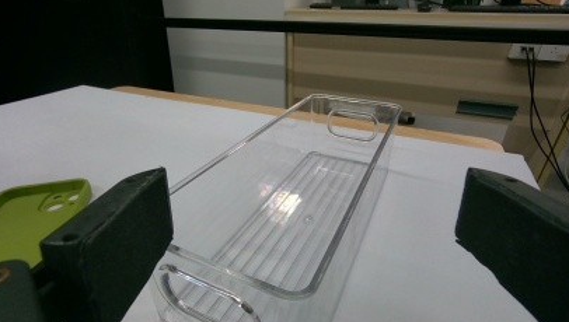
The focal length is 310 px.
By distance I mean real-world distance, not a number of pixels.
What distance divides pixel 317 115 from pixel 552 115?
1.330 m

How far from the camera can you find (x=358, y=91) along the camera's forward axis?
58.19 inches

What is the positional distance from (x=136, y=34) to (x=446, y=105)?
149.1cm

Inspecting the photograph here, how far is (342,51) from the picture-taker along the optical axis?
1422 millimetres

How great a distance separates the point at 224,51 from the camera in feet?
5.408

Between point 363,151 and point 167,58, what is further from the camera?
point 167,58

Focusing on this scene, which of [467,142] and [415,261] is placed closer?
[415,261]

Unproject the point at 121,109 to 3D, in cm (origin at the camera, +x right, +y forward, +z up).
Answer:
(-28.1, 52.2, 8.8)

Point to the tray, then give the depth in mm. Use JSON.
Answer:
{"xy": [299, 202], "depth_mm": 283}

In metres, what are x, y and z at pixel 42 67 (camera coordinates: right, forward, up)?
(-0.915, 1.147, 0.353)

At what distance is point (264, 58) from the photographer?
157.1 centimetres

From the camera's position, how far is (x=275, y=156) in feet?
0.945

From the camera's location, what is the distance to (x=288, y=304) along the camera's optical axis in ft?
0.369

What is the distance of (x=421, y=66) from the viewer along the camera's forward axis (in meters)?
1.308

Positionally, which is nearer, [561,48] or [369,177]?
[369,177]

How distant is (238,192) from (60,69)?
1.355 metres

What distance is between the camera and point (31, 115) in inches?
19.59

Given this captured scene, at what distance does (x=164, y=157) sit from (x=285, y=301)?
29.5 centimetres
